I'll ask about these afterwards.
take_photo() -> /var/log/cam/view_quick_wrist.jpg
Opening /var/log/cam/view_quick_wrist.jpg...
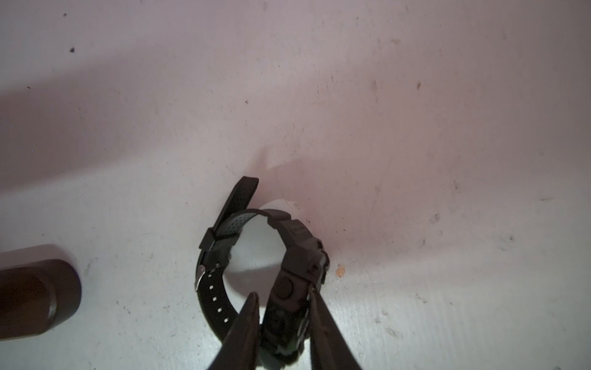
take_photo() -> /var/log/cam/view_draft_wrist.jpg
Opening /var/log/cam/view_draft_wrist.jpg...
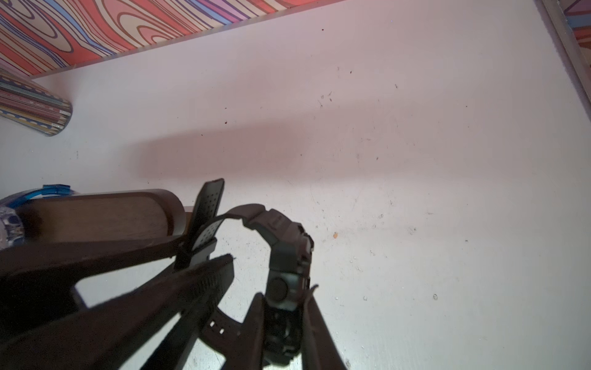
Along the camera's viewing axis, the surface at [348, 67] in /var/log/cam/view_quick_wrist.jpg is 135 millimeters out.
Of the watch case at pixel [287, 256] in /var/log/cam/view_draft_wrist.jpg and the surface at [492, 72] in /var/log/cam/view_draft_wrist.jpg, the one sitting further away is the surface at [492, 72] in /var/log/cam/view_draft_wrist.jpg.
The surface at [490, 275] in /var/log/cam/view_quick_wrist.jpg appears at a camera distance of 123 millimeters.
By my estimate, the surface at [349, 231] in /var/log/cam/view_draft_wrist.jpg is 282 millimeters from the camera.
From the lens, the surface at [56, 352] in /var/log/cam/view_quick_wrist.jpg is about 163 millimeters away.
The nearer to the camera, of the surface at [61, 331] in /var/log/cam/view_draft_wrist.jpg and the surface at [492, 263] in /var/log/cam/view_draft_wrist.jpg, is the surface at [61, 331] in /var/log/cam/view_draft_wrist.jpg.
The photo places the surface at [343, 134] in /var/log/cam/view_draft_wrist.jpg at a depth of 317 millimeters.
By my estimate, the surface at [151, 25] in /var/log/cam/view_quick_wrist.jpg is 154 millimeters from the camera.
